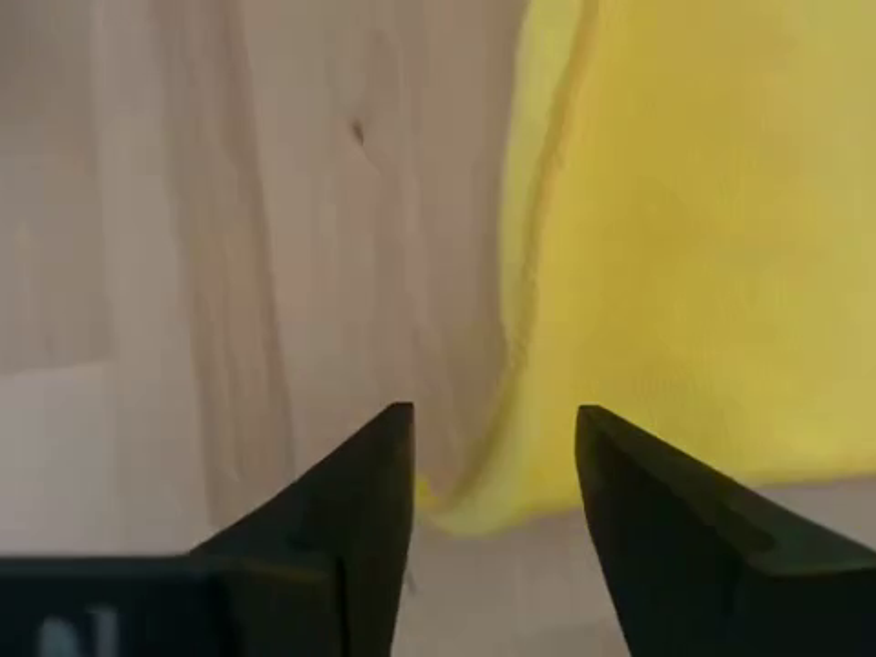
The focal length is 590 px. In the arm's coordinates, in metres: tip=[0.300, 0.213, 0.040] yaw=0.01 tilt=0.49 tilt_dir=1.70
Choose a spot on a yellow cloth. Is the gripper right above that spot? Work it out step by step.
Yellow cloth: pixel (771, 208)
Where the gripper would land: (502, 422)
Offset right in the picture ≈ 0.074 m
Offset up in the picture ≈ 0.058 m
Picture right, in the arm's axes = (cos(yaw), sin(yaw)) = (cos(0.01), sin(0.01)) = (1.000, 0.010)
Picture up, in the arm's axes = (-sin(yaw), cos(yaw)) = (-0.010, 1.000)
Move = offset right × picture right + offset up × picture up = 0.074 × (1.000, 0.010) + 0.058 × (-0.010, 1.000) = (0.073, 0.059) m
Target = tip + move = (0.300, 0.213) + (0.073, 0.059) = (0.373, 0.272) m
Length of the move = √(0.073² + 0.059²) = 0.094 m
Lined up (within 0.02 m)? 0.094 ≥ 0.02, so no
